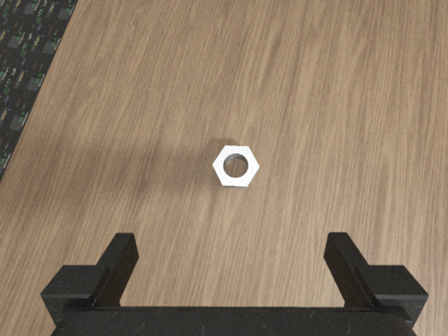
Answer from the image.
- Give the depth of the nut at <230, 155> relative to the camera. Roughly is fine. Reply in plain English.
- The depth is 23 cm.
- Give the depth of point <390, 233> relative to the camera. Roughly is fine. Reply in plain English.
- The depth is 22 cm.
- Give the depth of point <183, 79> relative to the camera. Roughly is fine. Reply in plain English.
- The depth is 27 cm.
- Give the depth of point <178, 100> relative to the camera. Roughly is fine. Reply in plain English.
- The depth is 27 cm.
- Give the depth of point <408, 259> relative to the camera. Roughly is fine. Reply in plain English.
- The depth is 21 cm.
- Give the depth of point <329, 203> relative to the camera. Roughly is fine. Reply in plain English.
- The depth is 23 cm.
